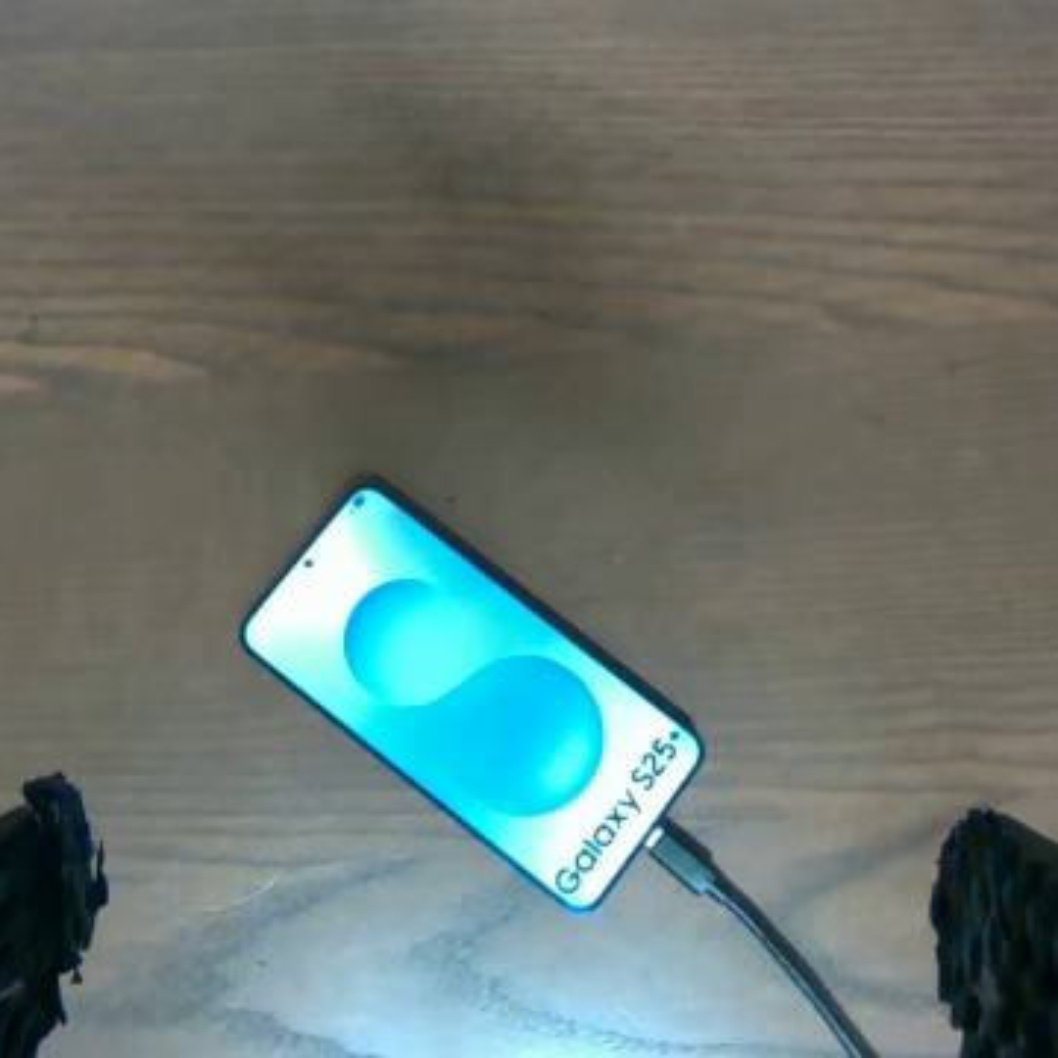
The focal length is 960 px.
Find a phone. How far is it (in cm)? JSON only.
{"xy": [454, 674], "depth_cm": 33.4}
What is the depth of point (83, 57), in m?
0.381
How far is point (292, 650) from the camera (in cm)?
33.4
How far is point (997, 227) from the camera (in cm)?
38.5
